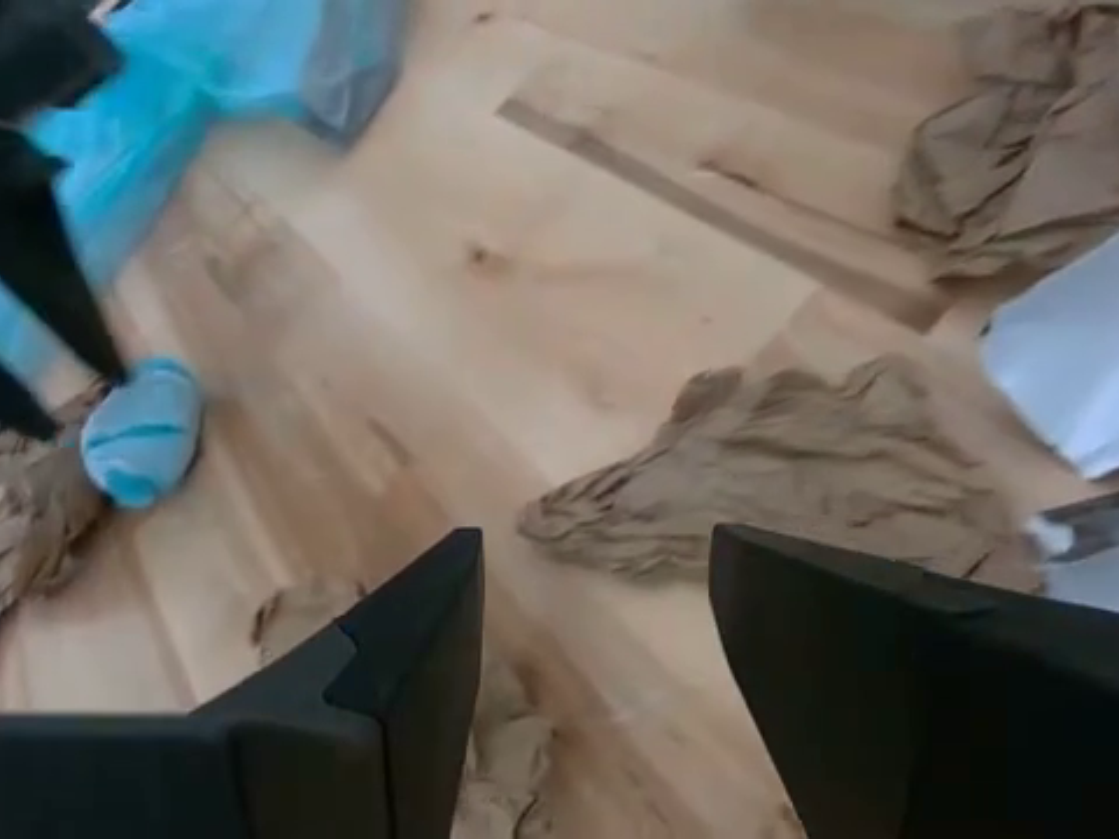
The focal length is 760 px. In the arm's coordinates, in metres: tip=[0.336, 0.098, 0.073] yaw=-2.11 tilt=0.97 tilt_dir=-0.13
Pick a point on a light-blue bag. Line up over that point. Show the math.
Light-blue bag: at (292, 59)
Spot straight below the gripper: (753, 656)
Error right in the image: about -0.163 m
Error up in the image: about 0.276 m
Image right, in the arm's axes = (cos(yaw), sin(yaw)) = (cos(-2.11), sin(-2.11)) = (-0.513, -0.858)
Image up, in the arm's axes = (-sin(yaw), cos(yaw)) = (0.858, -0.513)
Move = error right * image right + error up * image up = -0.163 * (-0.513, -0.858) + 0.276 * (0.858, -0.513) = (0.320, -0.002) m
Goal = tip + move = (0.336, 0.098) + (0.320, -0.002) = (0.656, 0.096) m
Length of the move = sqrt(0.320^2 + (-0.002)^2) = 0.320 m
Lined up already (within 0.02 m)? 0.320 >= 0.02, so no
